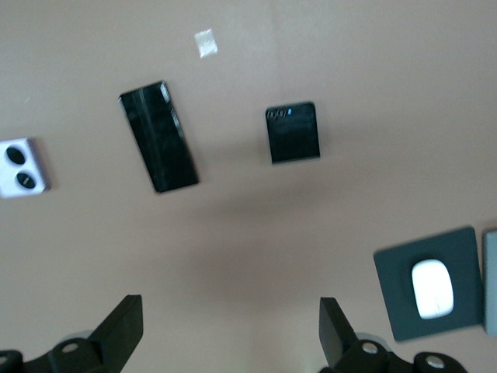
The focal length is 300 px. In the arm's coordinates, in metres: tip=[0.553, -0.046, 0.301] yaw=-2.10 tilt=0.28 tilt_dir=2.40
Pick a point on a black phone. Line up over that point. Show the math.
Black phone: pixel (147, 105)
Going straight down, the gripper lands at: (255, 158)
Gap right in the picture ~ -0.151 m
Gap up in the picture ~ 0.082 m
Picture right, in the arm's axes = (cos(yaw), sin(yaw)) = (cos(-2.10), sin(-2.10)) = (-0.505, -0.863)
Picture up, in the arm's axes = (-sin(yaw), cos(yaw)) = (0.863, -0.505)
Move = gap right * picture right + gap up * picture up = -0.151 * (-0.505, -0.863) + 0.082 * (0.863, -0.505) = (0.147, 0.089) m
Target = tip + move = (0.553, -0.046) + (0.147, 0.089) = (0.700, 0.043) m
Distance to move = sqrt(0.147**2 + 0.089**2) = 0.172 m
Lined up already (within 0.02 m)? 0.172 >= 0.02, so no
